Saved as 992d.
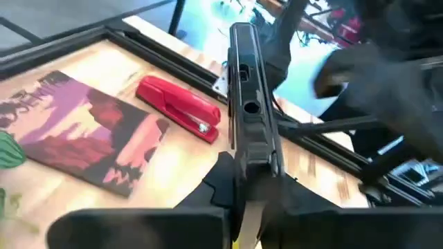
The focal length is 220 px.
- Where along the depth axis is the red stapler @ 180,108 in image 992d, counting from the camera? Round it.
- Approximately 0.45 m.
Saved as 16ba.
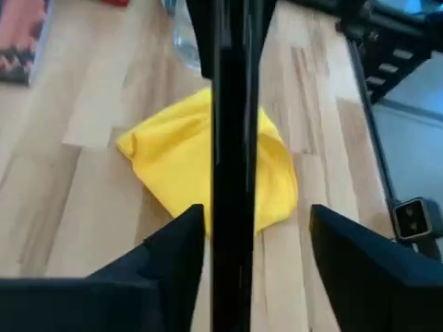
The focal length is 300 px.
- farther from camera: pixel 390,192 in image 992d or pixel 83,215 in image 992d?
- Pixel 390,192 in image 992d.
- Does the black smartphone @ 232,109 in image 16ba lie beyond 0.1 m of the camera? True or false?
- False.
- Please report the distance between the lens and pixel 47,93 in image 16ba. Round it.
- Approximately 0.35 m.
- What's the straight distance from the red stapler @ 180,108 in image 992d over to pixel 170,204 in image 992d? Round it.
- Approximately 0.19 m.
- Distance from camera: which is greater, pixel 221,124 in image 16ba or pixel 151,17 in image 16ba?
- Pixel 151,17 in image 16ba.
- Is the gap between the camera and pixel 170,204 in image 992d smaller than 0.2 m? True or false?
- False.
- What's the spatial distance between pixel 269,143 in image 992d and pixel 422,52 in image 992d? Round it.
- Approximately 0.21 m.
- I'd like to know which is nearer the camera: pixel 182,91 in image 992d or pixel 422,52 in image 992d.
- Pixel 422,52 in image 992d.
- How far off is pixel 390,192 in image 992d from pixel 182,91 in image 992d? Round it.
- Approximately 0.60 m.
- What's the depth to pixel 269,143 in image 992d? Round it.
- Approximately 0.07 m.
